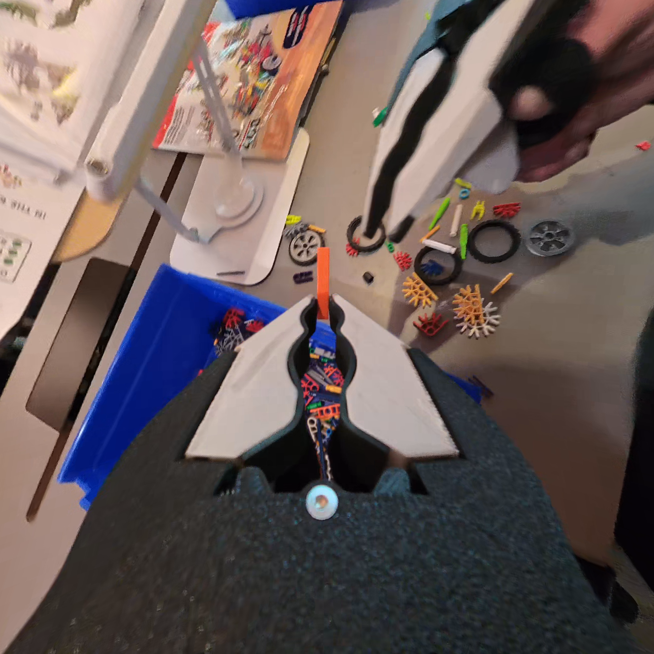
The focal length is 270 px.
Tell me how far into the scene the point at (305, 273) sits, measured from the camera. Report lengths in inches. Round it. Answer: 13 inches
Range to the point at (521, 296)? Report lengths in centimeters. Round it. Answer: 26 centimeters
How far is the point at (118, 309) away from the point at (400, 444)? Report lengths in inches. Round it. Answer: 19 inches
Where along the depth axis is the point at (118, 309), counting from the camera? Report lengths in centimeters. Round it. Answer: 41 centimeters
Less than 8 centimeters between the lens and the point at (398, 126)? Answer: No
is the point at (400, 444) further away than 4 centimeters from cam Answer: Yes
